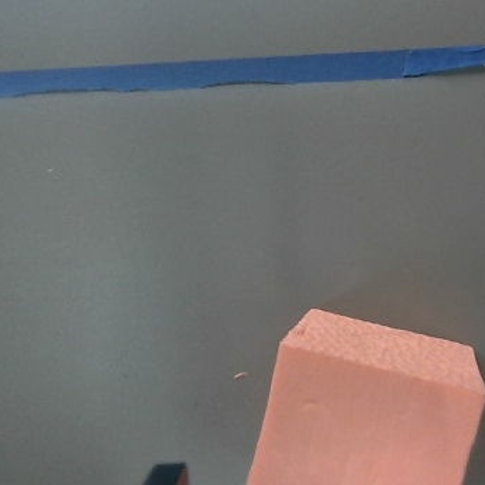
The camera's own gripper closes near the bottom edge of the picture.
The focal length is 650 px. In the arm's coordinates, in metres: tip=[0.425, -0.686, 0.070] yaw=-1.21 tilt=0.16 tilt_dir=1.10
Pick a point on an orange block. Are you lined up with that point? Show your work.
Orange block: at (375, 409)
Spot straight below the gripper: (386, 455)
Gap right in the picture ≈ -0.003 m
Gap up in the picture ≈ 0.013 m
Picture right, in the arm's axes = (cos(yaw), sin(yaw)) = (cos(-1.21), sin(-1.21)) = (0.353, -0.936)
Picture up, in the arm's axes = (-sin(yaw), cos(yaw)) = (0.936, 0.353)
Move = gap right * picture right + gap up * picture up = -0.003 * (0.353, -0.936) + 0.013 * (0.936, 0.353) = (0.011, 0.007) m
Goal = tip + move = (0.425, -0.686) + (0.011, 0.007) = (0.436, -0.679) m
Length of the move = sqrt(0.011^2 + 0.007^2) = 0.013 m
Lined up (within 0.02 m)? 0.013 < 0.02, so yes
